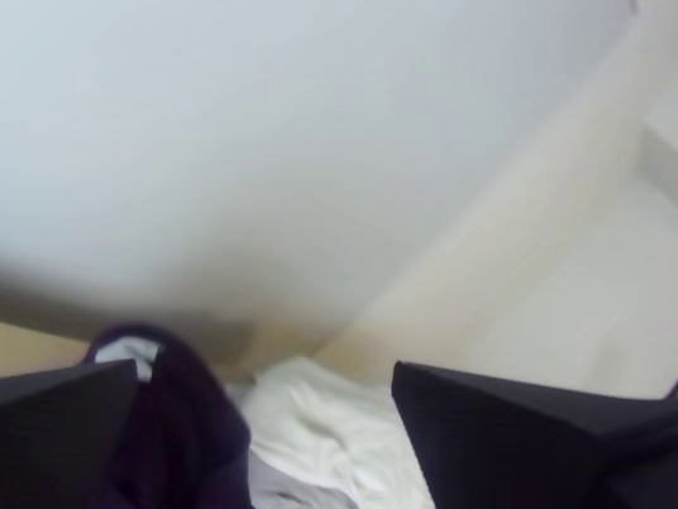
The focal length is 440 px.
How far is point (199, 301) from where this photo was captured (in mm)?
722

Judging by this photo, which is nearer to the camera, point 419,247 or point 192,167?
point 192,167

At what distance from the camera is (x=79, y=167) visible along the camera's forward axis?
1.476 feet

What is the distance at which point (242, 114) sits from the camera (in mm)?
531

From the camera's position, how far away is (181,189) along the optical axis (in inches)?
21.94

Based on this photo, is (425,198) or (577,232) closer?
(425,198)

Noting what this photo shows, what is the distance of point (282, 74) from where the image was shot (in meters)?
0.523

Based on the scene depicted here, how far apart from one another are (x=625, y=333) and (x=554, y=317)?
1.042 ft

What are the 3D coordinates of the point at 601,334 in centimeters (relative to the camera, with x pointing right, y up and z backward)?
(104.6, -30.0, -147.4)

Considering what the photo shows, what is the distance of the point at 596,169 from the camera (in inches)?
51.78

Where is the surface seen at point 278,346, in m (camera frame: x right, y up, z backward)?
(-0.133, -0.207, -0.965)

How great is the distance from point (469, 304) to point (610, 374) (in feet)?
2.272

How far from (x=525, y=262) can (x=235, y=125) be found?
1223 millimetres

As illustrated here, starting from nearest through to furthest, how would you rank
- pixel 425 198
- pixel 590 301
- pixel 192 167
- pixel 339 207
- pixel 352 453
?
pixel 352 453, pixel 192 167, pixel 339 207, pixel 425 198, pixel 590 301

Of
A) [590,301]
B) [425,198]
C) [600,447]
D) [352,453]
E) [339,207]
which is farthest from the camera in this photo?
[590,301]

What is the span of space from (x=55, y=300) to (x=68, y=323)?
0.059 metres

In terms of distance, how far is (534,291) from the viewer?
64.73 inches

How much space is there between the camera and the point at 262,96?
0.529 metres

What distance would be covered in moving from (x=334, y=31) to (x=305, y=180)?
0.781ft

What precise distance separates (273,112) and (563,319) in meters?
1.477

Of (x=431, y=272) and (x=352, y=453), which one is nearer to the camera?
(x=352, y=453)

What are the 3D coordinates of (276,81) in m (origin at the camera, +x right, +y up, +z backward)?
(-0.074, 0.222, -0.525)

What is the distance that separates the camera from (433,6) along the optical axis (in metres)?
0.567
